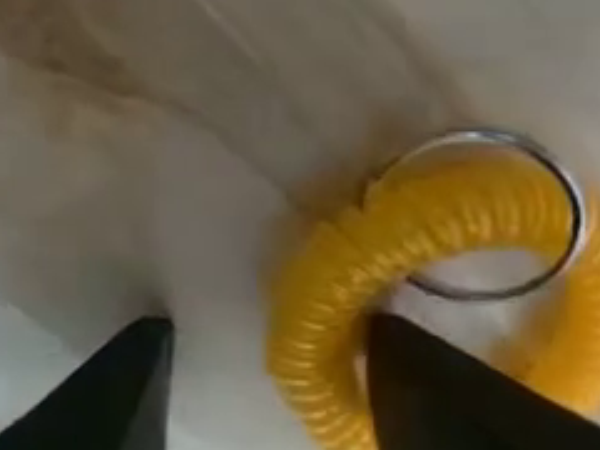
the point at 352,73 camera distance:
9.1 centimetres.
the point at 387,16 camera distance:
8.8 centimetres.
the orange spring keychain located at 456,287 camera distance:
10.9 centimetres.
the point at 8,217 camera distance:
9.4 centimetres.
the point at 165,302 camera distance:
10.4 centimetres.
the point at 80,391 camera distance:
8.0 centimetres.
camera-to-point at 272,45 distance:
8.8 centimetres.
